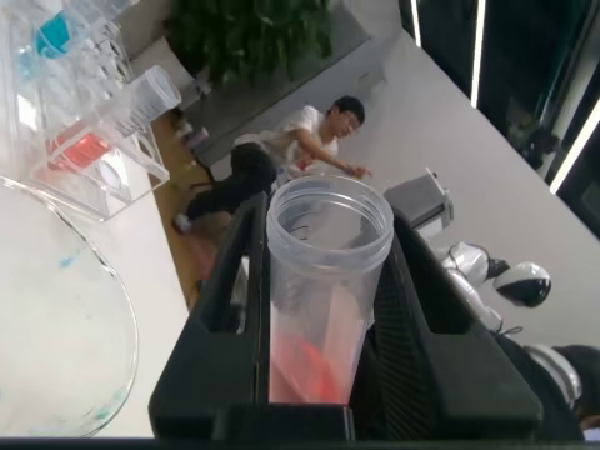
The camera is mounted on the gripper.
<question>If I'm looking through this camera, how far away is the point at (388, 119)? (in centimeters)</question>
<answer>350 centimeters</answer>
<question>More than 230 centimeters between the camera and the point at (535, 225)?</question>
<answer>yes</answer>
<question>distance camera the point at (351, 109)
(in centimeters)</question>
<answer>235 centimeters</answer>
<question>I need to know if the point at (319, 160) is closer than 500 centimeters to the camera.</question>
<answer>yes</answer>
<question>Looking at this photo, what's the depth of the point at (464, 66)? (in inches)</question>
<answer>158 inches</answer>
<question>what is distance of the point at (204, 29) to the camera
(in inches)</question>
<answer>101 inches</answer>
